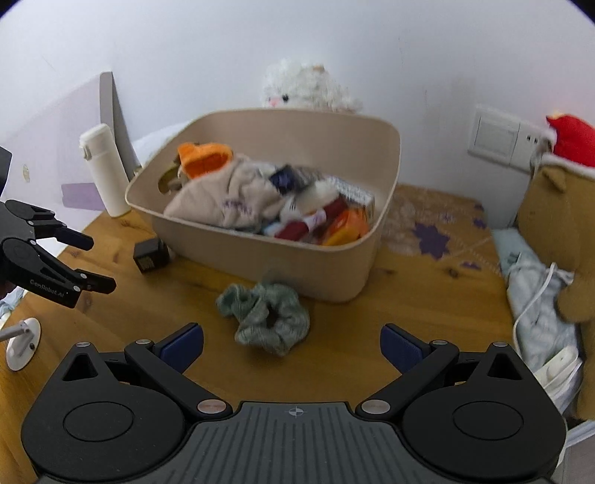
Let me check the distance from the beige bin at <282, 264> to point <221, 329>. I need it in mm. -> 105 mm
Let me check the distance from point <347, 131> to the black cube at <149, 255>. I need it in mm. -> 299 mm
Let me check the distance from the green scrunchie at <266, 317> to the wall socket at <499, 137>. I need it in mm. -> 460 mm
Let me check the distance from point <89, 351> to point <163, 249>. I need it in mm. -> 299 mm
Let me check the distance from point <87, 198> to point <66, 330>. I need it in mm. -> 574 mm
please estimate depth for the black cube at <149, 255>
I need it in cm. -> 32.9 cm
